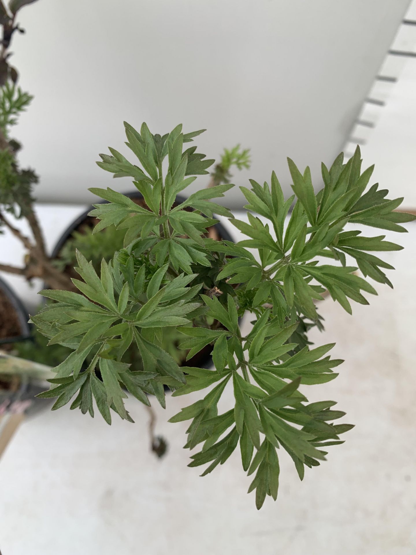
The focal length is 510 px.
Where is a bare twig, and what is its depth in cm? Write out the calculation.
Location: (154, 438)
Endpoints: (148, 406), (159, 458)
Span in pixels = √((159 - 148)² + (458 - 406)²) = 53 px
Real span ≈ 4.2 cm
Distance from the camera = focal length × real span / span in pixels = 510 × 4.2 / 53 = 40.4 cm
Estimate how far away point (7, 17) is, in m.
0.275
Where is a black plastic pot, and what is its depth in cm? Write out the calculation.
Location: (131, 196)
Endpoints: (64, 231), (221, 224)
Span in pixels = √((221 - 64)² + (231 - 224)²) = 157 px
Real span ≈ 12.4 cm
Distance from the camera = focal length × real span / span in pixels = 510 × 12.4 / 157 = 40.3 cm
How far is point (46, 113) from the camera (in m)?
0.415
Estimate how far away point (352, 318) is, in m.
0.448
